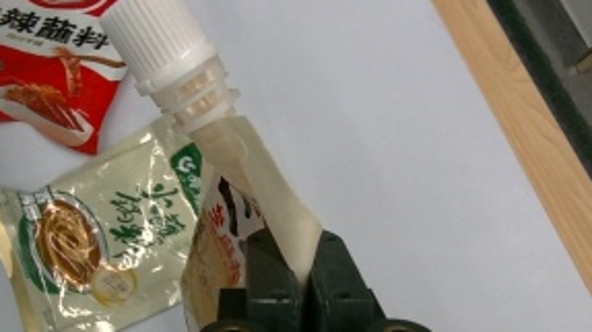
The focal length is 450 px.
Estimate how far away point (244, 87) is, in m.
0.369
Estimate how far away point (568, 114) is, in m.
1.254
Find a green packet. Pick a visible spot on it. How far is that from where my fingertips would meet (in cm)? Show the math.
Where the fingertips would meet: pixel (286, 260), depth ≈ 11.2 cm
Green packet: pixel (91, 236), depth ≈ 29.5 cm
Ahead = object depth - fingertip depth = 29.5 - 11.2 = 18.3 cm
Right of the fingertips ≈ -11.3 cm
Down from the fingertips ≈ -0.6 cm
Total distance = √(ahead² + right² + down²) = √(18.3² + (-11.3)² + (-0.6)²) = 21.5 cm
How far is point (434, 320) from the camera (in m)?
0.333
